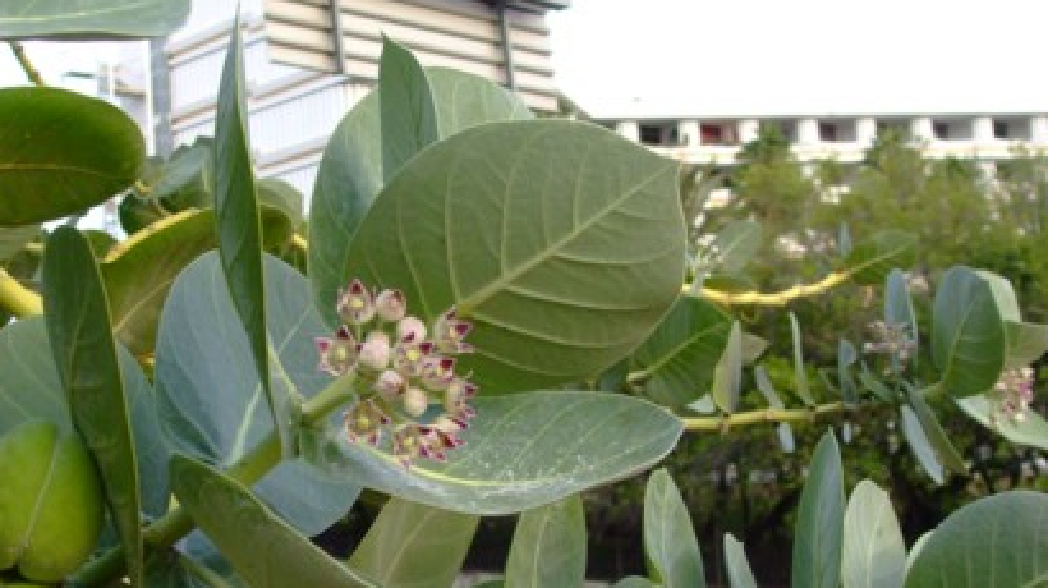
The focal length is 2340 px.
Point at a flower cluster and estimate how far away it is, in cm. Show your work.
Position in the image: (400, 374)
Edges: (351, 282), (446, 456)
Apparent size = √((446 - 351)² + (456 - 282)²) = 198 px
Real size ≈ 7.7 cm
Depth = focal length · real size / apparent size = 2340 · 7.7 / 198 = 91.0 cm
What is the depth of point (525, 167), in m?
0.88
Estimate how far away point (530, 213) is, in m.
0.89
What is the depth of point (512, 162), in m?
0.88
